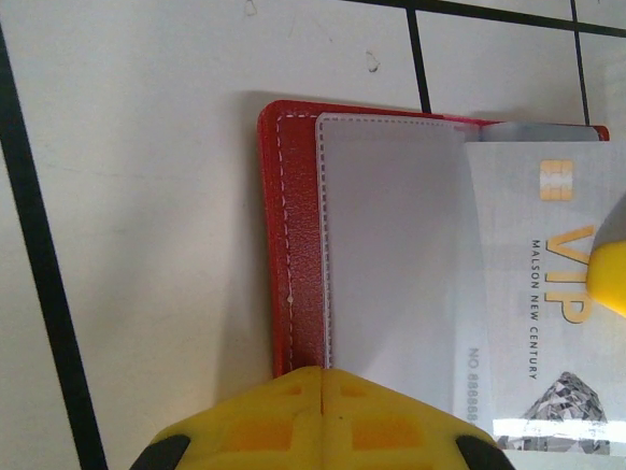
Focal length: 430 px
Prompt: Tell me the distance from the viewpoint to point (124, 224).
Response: 0.077 m

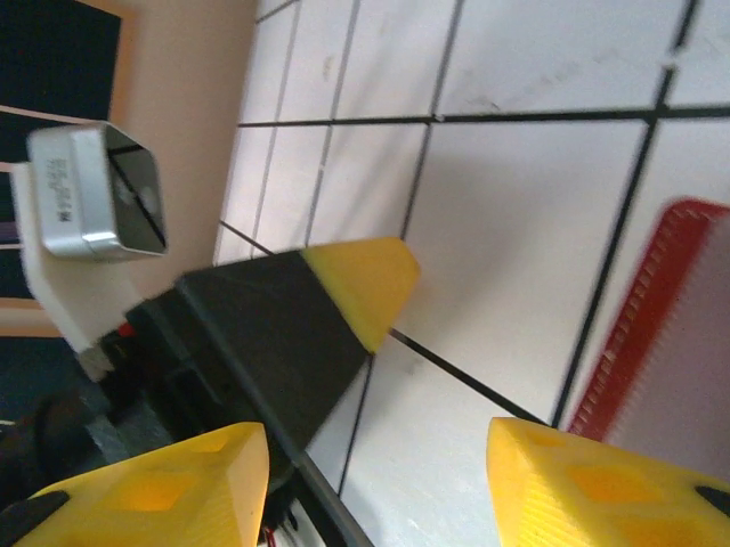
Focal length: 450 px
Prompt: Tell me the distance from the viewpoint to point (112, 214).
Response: 0.145 m

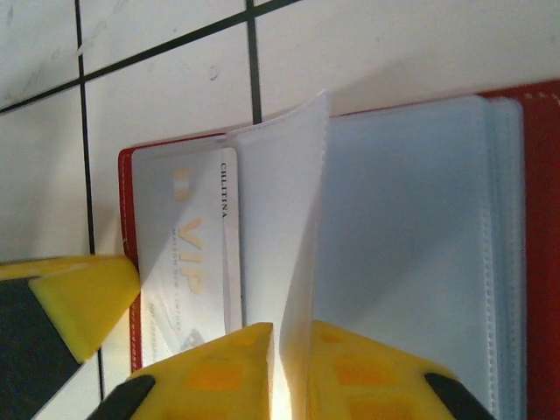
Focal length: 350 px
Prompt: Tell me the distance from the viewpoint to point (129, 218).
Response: 0.149 m

